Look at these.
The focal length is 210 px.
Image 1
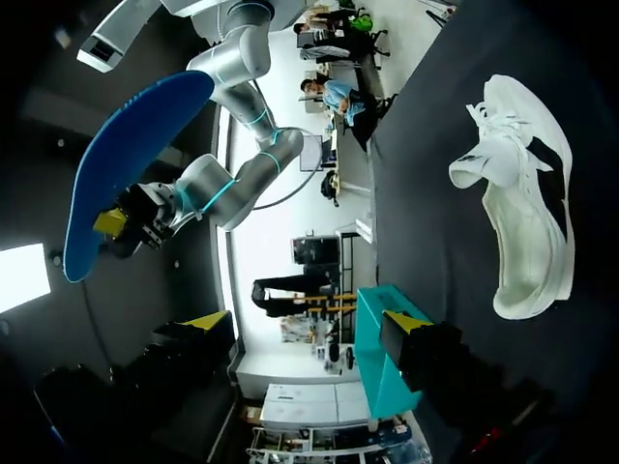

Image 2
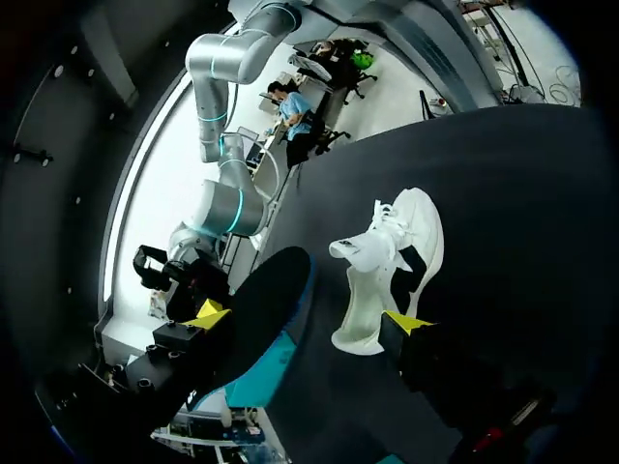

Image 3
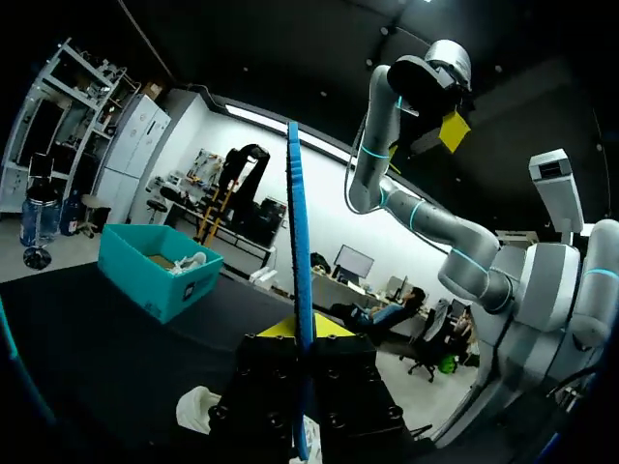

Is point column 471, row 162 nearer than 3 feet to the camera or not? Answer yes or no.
no
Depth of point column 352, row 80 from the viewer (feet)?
~7.2 feet
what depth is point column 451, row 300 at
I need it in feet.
~11.6 feet
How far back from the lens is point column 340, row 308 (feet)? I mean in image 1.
~9.0 feet
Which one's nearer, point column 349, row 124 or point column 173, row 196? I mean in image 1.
point column 173, row 196
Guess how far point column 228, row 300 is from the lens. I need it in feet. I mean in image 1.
~10.1 feet
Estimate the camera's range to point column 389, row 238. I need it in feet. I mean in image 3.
~11.2 feet
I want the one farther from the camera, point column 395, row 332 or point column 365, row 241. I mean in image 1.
point column 365, row 241
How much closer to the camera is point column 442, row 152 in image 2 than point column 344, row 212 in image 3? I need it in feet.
9.9 feet
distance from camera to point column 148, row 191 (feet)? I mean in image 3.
~8.0 feet
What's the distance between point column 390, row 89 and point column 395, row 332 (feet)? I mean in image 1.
~9.5 feet
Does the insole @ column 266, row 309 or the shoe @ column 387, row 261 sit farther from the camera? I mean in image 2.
the shoe
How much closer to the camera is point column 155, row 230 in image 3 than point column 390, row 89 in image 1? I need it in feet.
4.4 feet
